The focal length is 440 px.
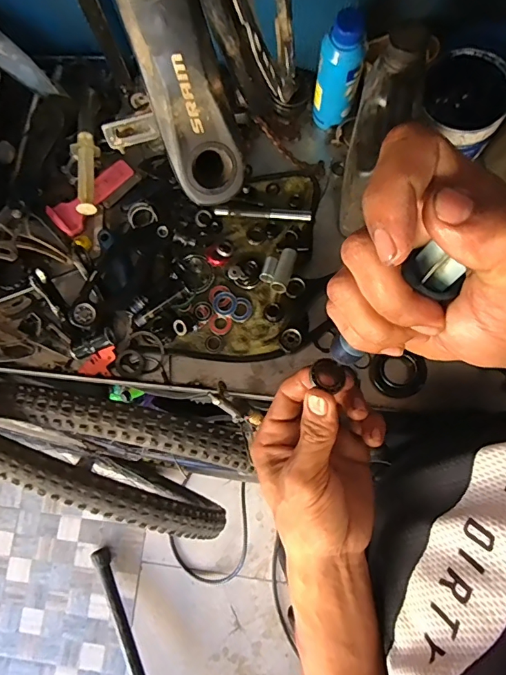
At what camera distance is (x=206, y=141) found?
0.909 feet

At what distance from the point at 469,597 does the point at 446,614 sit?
0.069 ft

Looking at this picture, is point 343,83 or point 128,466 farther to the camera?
point 128,466

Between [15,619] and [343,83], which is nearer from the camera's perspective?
[343,83]

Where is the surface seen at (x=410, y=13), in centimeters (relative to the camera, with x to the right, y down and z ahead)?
(17.4, -35.7, 48.9)

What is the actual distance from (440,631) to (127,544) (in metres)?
1.239

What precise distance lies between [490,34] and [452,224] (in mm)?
492

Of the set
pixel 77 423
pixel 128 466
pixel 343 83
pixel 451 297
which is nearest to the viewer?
pixel 451 297

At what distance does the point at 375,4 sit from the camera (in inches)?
19.11

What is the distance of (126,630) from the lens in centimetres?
121.7

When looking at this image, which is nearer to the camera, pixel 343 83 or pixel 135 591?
pixel 343 83

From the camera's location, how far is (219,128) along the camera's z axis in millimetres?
275

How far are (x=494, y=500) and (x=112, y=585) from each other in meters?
1.278

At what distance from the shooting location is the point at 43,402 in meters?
0.730

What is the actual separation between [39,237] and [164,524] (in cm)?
51.4

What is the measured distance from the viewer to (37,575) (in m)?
1.313

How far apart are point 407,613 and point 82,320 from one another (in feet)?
1.374

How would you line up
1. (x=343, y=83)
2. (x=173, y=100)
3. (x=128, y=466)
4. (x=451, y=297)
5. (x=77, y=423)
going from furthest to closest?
1. (x=128, y=466)
2. (x=77, y=423)
3. (x=343, y=83)
4. (x=173, y=100)
5. (x=451, y=297)

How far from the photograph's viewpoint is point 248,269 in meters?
0.551

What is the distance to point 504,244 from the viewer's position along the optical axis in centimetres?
15.1

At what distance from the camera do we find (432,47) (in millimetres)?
498

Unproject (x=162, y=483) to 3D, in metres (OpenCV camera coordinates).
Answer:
(-0.257, 0.415, 1.267)

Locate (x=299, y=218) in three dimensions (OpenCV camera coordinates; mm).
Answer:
(59, -149, 557)
